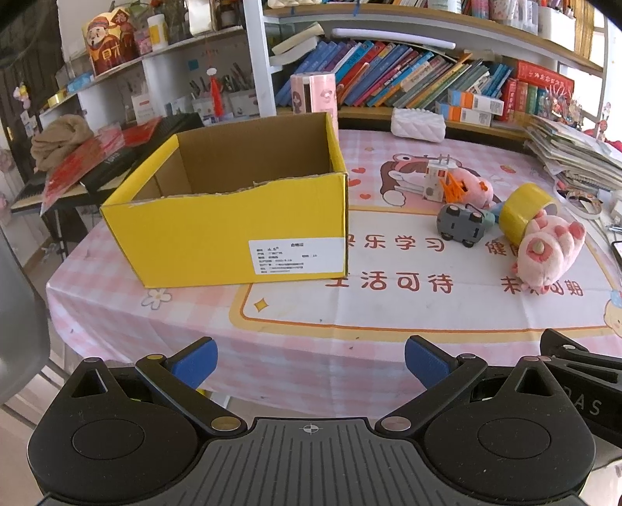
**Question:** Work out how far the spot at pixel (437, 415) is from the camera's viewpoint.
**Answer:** 0.063 meters

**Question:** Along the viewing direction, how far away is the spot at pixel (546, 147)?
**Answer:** 0.414 meters

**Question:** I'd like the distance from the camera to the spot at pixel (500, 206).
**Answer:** 0.340 meters

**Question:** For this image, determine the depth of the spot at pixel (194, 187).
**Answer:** 0.427 meters

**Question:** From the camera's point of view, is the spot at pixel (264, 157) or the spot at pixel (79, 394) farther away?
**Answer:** the spot at pixel (264, 157)

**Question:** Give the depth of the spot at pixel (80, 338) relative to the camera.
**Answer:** 0.404 meters

